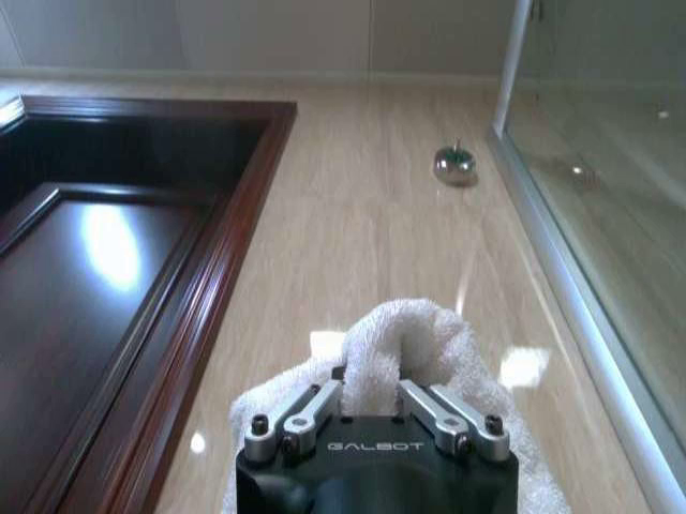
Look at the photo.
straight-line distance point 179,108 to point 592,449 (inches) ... 43.5
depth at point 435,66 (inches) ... 45.0
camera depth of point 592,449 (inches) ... 16.0
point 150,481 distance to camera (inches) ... 14.5
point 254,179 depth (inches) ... 30.6
